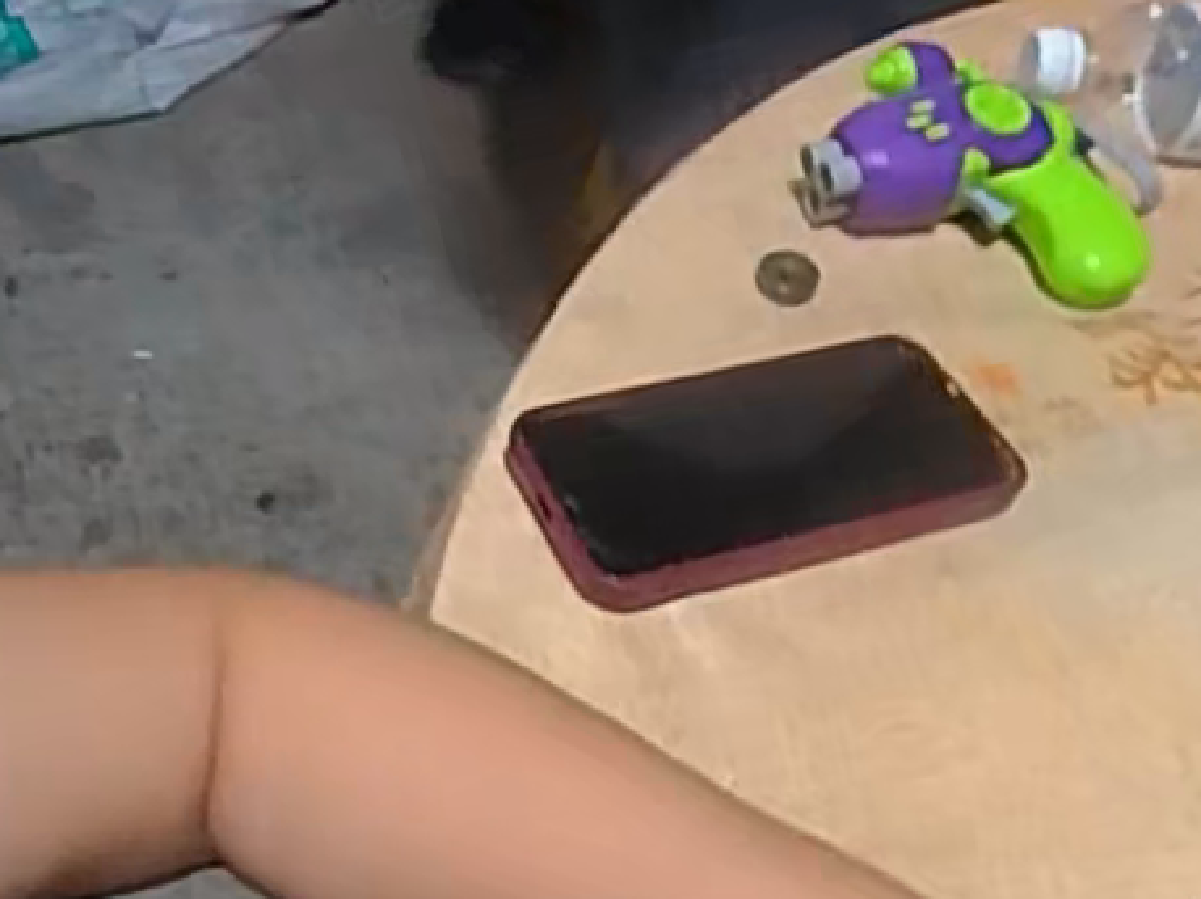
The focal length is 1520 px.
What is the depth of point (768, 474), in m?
0.496
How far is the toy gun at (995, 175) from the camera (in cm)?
61.2
